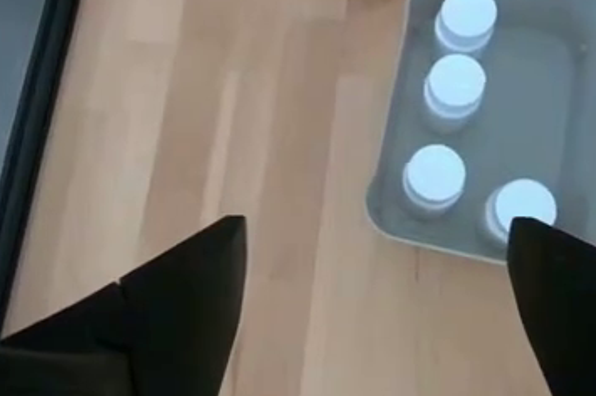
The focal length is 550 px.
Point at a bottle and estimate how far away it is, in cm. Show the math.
Position in the image: (454, 86)
Edges: (423, 87), (480, 101)
Size in the image = sqrt((480 - 423)^2 + (101 - 87)^2) = 59 px
True size: about 3.8 cm
Distance = focal length * true size / size in the image = 550 * 3.8 / 59 = 35.4 cm
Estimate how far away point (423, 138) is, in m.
0.423
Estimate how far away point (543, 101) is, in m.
0.417
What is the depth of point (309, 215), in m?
0.420
